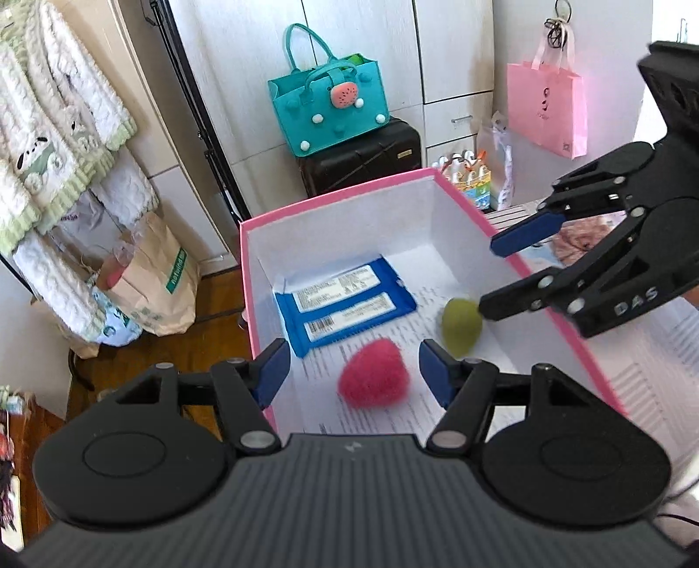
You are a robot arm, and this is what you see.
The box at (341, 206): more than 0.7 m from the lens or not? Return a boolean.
false
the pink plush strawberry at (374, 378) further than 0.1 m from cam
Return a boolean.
true
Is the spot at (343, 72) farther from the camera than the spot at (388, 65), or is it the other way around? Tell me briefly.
The spot at (388, 65) is the more distant one.
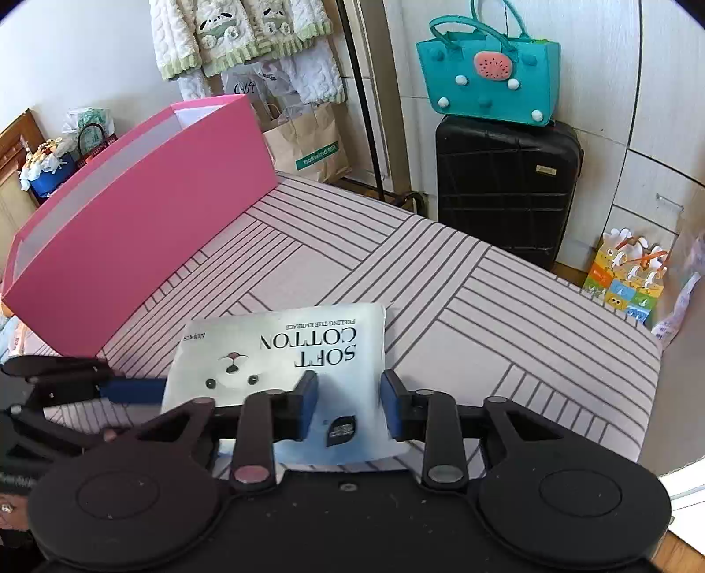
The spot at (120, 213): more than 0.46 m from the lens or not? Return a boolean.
false
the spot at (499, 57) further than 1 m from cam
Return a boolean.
false
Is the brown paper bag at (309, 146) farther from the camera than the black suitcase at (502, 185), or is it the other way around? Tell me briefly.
The brown paper bag is the more distant one.
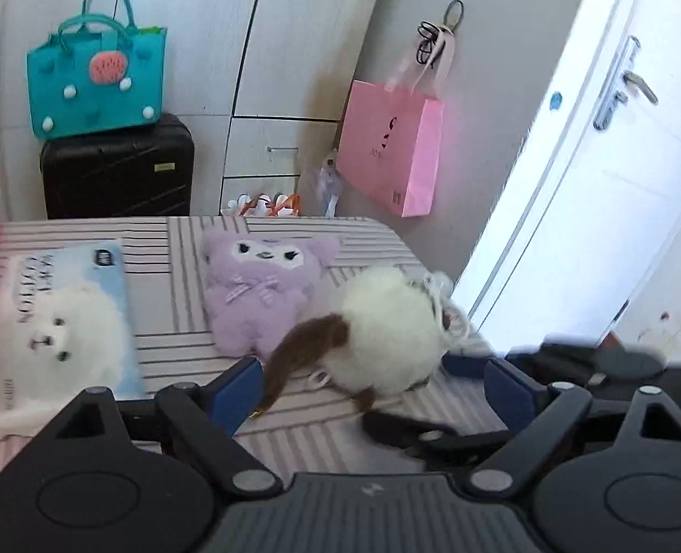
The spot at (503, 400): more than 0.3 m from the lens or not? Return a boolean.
false
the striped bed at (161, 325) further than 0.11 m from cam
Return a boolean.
true
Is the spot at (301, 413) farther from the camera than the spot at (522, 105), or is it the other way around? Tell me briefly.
The spot at (522, 105) is the more distant one.
